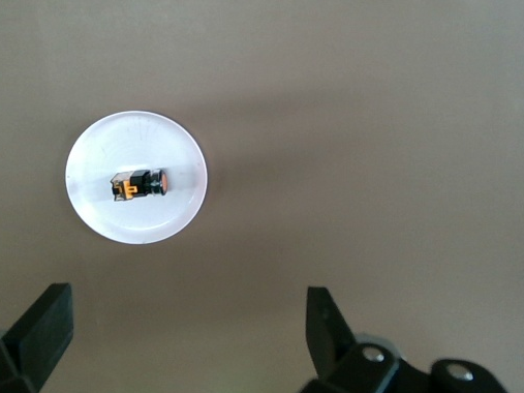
Q1. Left of the end effector or right of it, where's the small white plate at pixel (128,141)?
A1. left

Q2. how far is the small white plate at pixel (128,141) off the gripper line vertically in the hand cam
A2. up: 2.9cm

Q3. how far forward must the claw go to be level with the small white plate at pixel (128,141)
A3. 37.5cm

